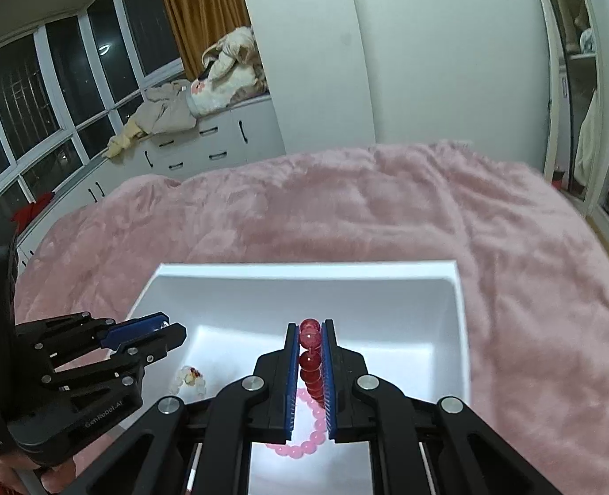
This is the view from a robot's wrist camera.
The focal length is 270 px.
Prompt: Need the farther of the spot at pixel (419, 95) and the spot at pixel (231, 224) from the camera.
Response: the spot at pixel (419, 95)

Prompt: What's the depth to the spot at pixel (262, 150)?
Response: 1467 mm

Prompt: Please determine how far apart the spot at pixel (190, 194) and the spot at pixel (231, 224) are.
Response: 206 mm

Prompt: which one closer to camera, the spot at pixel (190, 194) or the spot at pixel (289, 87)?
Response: the spot at pixel (190, 194)

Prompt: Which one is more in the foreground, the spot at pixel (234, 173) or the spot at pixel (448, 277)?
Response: the spot at pixel (448, 277)

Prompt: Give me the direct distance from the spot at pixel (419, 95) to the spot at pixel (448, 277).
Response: 1001 mm

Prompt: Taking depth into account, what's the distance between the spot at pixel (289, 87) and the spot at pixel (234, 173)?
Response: 544 mm

